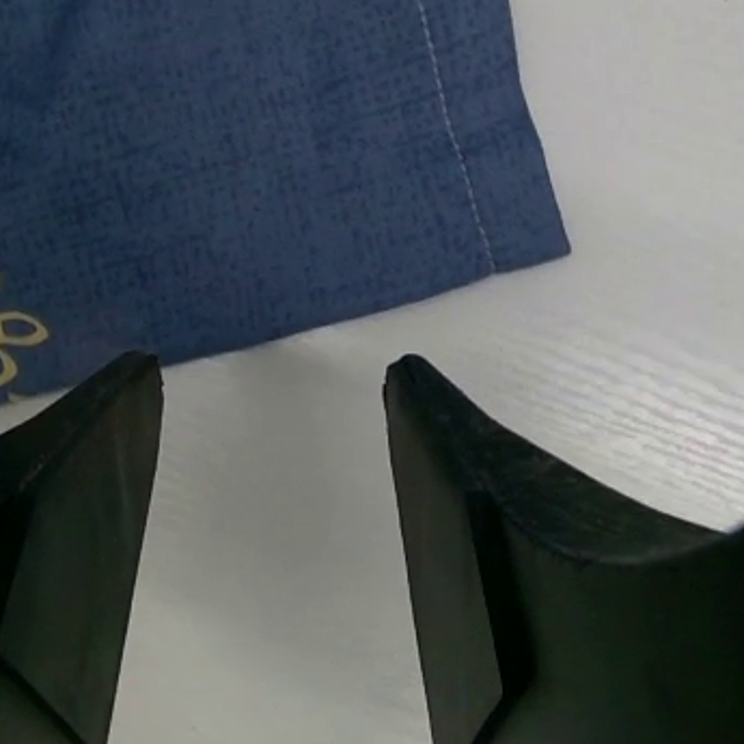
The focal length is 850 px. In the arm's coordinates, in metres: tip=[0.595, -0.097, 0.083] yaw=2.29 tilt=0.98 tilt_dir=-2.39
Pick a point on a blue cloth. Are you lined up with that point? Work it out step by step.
Blue cloth: at (139, 67)
Spot straight below the gripper: (287, 363)
Offset right in the image ≈ -0.035 m
Offset up in the image ≈ 0.071 m
Image right, in the arm's axes = (cos(yaw), sin(yaw)) = (cos(2.29), sin(2.29)) = (-0.659, 0.752)
Image up, in the arm's axes = (-sin(yaw), cos(yaw)) = (-0.752, -0.659)
Move = offset right × image right + offset up × image up = -0.035 × (-0.659, 0.752) + 0.071 × (-0.752, -0.659) = (-0.030, -0.073) m
New position = tip + move = (0.595, -0.097) + (-0.030, -0.073) = (0.565, -0.170) m
Length of the move = √((-0.030)² + (-0.073)²) = 0.079 m
Lined up (within 0.02 m)? 0.079 ≥ 0.02, so no
